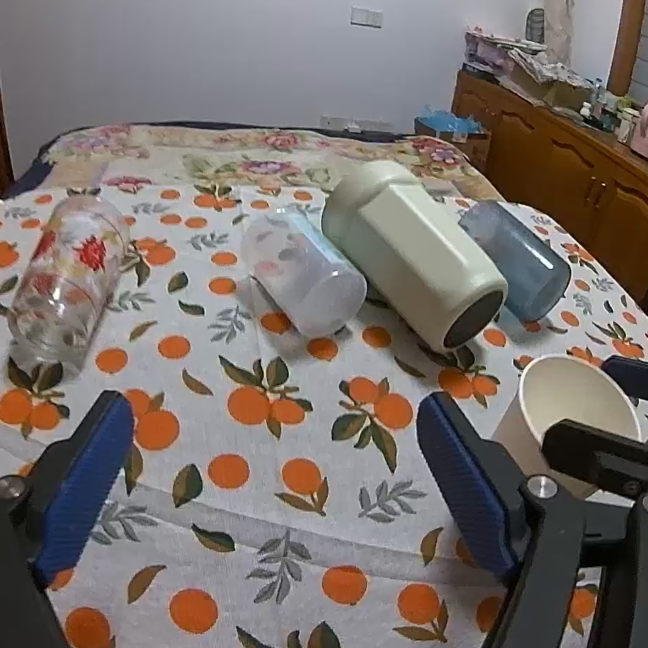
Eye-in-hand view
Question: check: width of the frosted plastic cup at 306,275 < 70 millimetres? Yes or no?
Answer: yes

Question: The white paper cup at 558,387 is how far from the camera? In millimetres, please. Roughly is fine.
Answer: 176

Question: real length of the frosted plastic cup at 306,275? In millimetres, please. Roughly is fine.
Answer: 95

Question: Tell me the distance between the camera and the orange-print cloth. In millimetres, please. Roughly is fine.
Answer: 170

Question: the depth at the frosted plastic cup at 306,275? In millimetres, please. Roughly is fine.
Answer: 268

